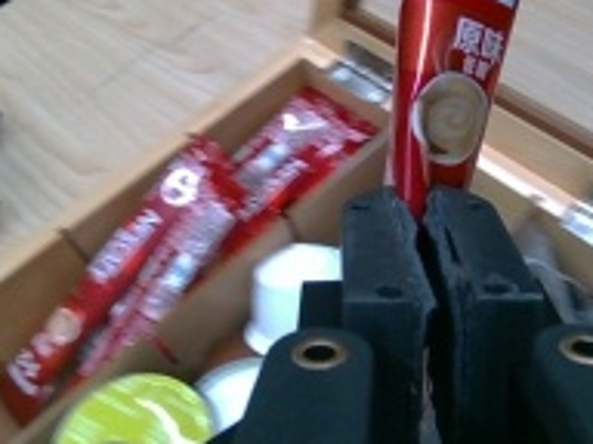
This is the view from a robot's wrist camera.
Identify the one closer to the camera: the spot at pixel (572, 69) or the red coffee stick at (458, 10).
The red coffee stick at (458, 10)
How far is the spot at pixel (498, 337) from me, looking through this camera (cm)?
Around 7.5 centimetres
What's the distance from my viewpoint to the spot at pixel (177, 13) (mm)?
Around 493 millimetres
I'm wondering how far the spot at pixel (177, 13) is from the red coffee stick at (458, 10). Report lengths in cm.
Around 43.1 centimetres
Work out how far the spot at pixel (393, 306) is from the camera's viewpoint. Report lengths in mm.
Around 76 millimetres
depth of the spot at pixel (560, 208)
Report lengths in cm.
Around 24.7 centimetres
